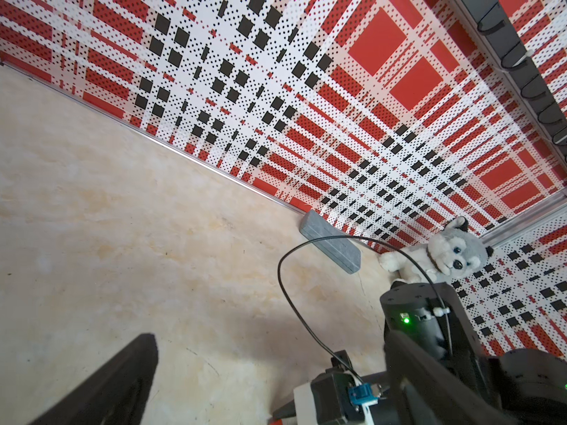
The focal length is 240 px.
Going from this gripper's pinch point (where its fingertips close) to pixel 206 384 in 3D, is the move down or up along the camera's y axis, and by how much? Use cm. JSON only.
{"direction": "down", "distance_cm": 13.0}

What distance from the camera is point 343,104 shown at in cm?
48.3

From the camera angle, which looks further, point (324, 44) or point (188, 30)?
point (324, 44)

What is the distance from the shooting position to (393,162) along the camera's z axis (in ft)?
1.949

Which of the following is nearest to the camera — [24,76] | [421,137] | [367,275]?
[24,76]

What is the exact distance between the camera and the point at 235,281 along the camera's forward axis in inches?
14.51

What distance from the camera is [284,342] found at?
357 mm

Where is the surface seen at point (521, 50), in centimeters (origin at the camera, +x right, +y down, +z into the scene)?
(37.6, -24.2, 40.0)

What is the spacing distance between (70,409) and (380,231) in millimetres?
790

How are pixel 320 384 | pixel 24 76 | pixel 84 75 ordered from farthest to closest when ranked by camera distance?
pixel 84 75
pixel 24 76
pixel 320 384

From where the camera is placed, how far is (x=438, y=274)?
61.1 centimetres

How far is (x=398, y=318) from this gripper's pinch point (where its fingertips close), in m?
0.199

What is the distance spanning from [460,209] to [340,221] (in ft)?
1.119

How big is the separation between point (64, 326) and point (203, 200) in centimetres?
25.1

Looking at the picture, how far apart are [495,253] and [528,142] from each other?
1.133 feet

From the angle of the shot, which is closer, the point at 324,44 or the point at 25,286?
the point at 25,286

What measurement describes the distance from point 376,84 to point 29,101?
57.0 centimetres

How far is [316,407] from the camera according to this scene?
0.632 ft

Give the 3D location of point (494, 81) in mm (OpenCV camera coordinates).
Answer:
(397, -233, 475)

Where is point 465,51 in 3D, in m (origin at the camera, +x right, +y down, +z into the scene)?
(0.316, -0.265, 0.435)

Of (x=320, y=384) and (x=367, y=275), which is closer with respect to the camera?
(x=320, y=384)

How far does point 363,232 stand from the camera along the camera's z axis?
0.763 m

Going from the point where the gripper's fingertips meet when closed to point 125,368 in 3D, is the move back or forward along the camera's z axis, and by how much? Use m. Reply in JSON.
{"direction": "back", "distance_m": 0.021}

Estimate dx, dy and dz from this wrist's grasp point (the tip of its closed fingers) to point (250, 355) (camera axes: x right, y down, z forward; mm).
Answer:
(-39, 126, 219)

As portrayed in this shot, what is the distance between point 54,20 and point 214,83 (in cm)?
24.6

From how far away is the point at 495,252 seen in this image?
780 mm

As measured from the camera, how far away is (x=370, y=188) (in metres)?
0.646
